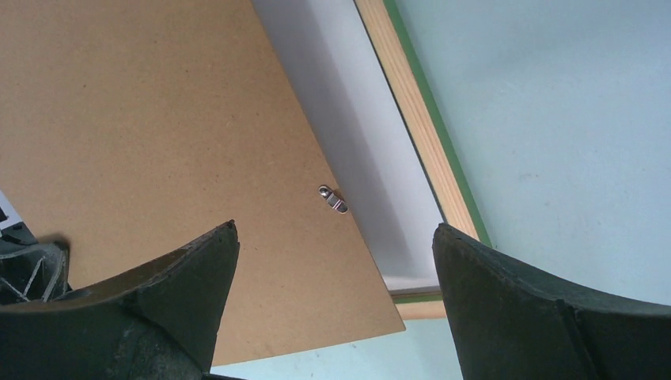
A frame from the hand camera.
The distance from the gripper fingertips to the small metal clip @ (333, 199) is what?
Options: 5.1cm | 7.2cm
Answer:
7.2cm
